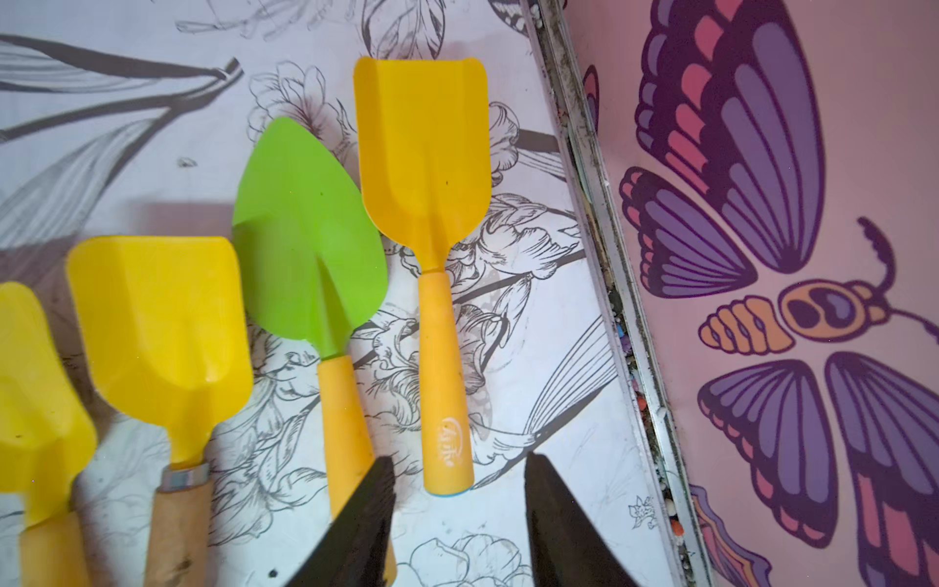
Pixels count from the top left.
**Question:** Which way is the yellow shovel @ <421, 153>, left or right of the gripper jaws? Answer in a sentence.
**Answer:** In the photo, the yellow shovel @ <421, 153> is found to the left of the gripper.

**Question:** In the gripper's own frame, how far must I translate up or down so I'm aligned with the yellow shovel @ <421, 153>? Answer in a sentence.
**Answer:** The up/down move of the end effector in its own frame that lines it up with the yellow shovel @ <421, 153> is 6.9 centimeters up.

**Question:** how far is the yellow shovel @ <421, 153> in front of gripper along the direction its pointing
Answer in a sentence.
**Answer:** Only counting the approach direction, the yellow shovel @ <421, 153> is forward of the fingertip plane by 12.3 centimeters.

